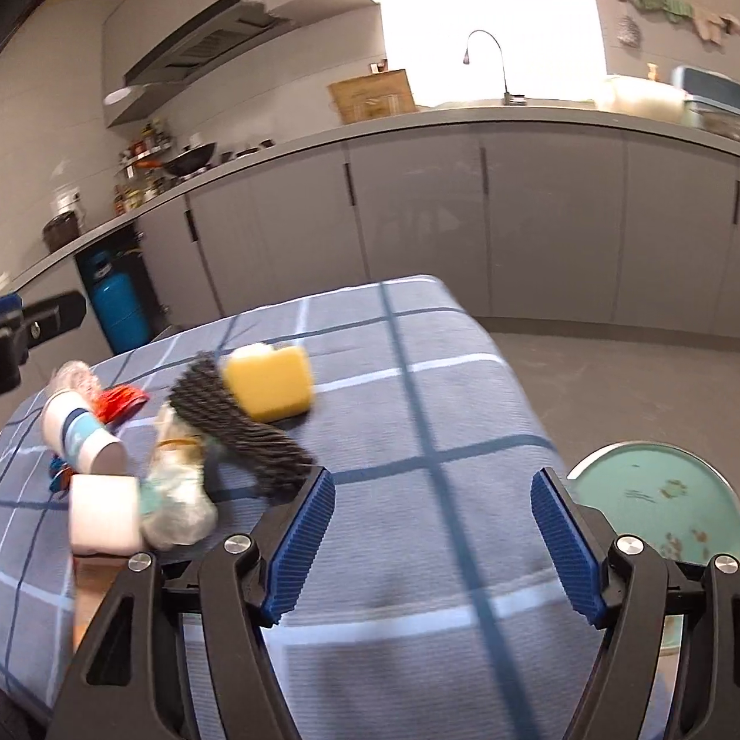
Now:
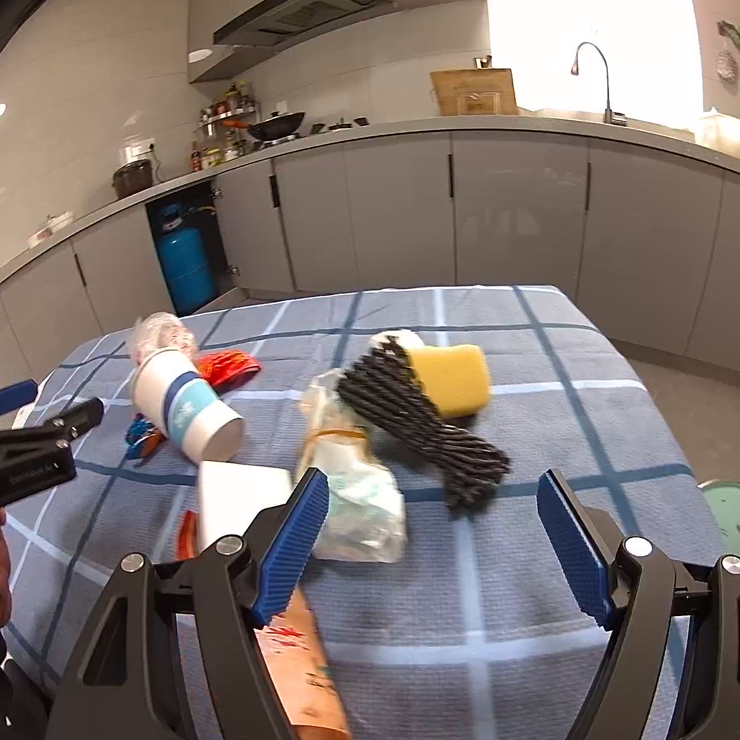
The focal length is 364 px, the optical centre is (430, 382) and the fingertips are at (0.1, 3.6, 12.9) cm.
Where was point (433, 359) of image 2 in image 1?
[252, 366]
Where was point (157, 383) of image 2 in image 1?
[55, 420]
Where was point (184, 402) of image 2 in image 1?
[74, 434]
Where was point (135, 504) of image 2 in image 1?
[58, 529]
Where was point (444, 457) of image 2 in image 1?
[251, 453]
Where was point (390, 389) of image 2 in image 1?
[202, 398]
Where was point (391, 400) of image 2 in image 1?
[204, 407]
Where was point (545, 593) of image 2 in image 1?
[343, 580]
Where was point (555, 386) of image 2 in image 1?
[391, 373]
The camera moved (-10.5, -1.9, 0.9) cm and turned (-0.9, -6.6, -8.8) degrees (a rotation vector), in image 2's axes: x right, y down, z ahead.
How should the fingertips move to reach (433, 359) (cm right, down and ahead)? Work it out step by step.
Match in image 1: (252, 366)
Lens distortion: too large to triangulate
Estimated depth ≈ 26.8 cm
Right of the camera = (x - centre x) * depth / focal length = (433 - 430) * 26.8 / 364 = 0.2 cm
Down from the camera = (y - centre y) * depth / focal length = (359 - 382) * 26.8 / 364 = -1.7 cm
Offset = (right, down, depth) - fingertips = (0.2, -1.7, 26.8) - (0.1, 3.6, 12.9) = (0.1, -5.3, 13.9) cm
Would the fingertips close on that exact spot? no
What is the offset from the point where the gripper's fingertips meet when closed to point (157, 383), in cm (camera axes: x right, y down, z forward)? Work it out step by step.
Match in image 1: (55, 420)
Lens distortion: too large to triangulate
Estimated depth ≈ 21.6 cm
Right of the camera ≈ -20.6 cm
Down from the camera ≈ 0.0 cm
Offset = (right, down, depth) - fingertips = (-20.6, 0.0, 21.6) - (0.1, 3.6, 12.9) = (-20.7, -3.6, 8.7) cm
Would the fingertips close on that exact spot? no
